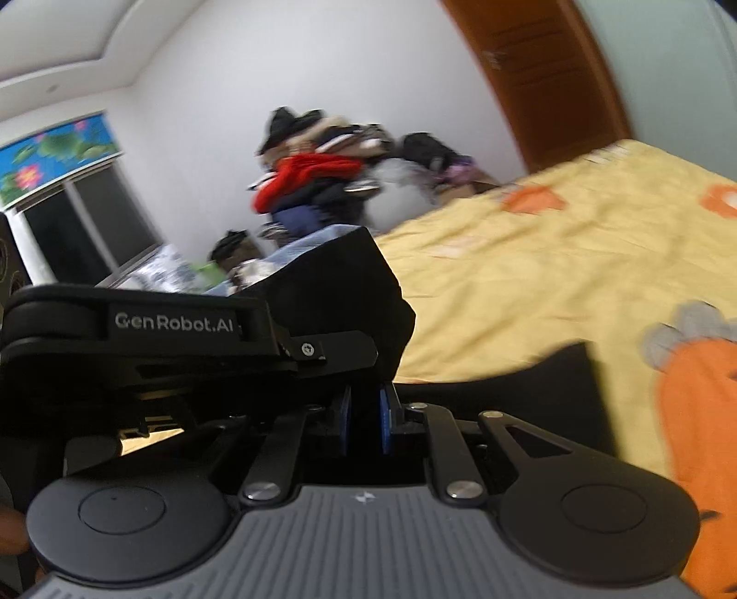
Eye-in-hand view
1. Need depth of the bedspread near 552,257 from the camera. In centimetres, please.
31.9 cm.
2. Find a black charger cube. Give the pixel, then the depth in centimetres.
I can't spot any black charger cube.
